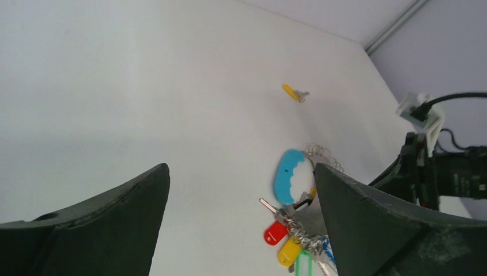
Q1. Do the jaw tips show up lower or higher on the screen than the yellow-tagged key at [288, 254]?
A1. higher

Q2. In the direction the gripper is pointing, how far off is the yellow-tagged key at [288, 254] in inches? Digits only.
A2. 0.4

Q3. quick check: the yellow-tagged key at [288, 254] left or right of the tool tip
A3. right

